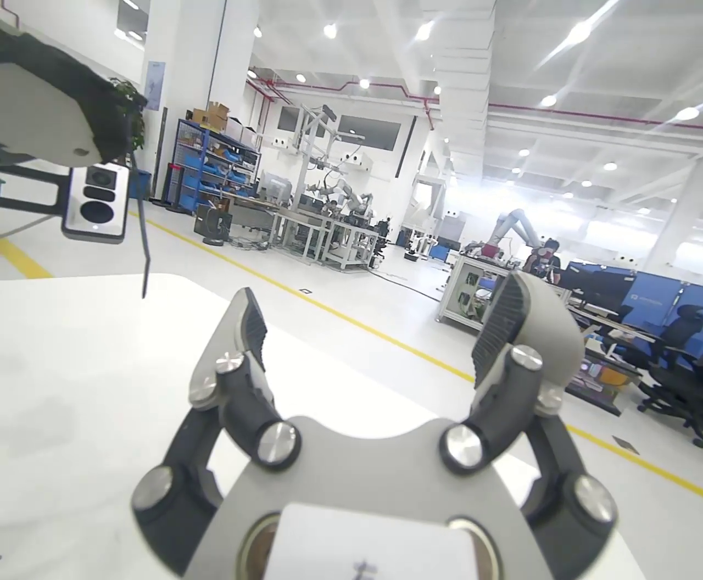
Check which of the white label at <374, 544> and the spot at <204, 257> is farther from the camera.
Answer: spot at <204, 257>
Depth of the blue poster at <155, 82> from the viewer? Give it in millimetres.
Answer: 3834
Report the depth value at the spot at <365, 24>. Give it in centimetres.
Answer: 420.1
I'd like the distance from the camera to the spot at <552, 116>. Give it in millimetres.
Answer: 4746
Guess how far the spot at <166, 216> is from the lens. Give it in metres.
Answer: 3.926
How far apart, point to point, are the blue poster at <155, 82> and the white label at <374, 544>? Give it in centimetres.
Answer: 592.7
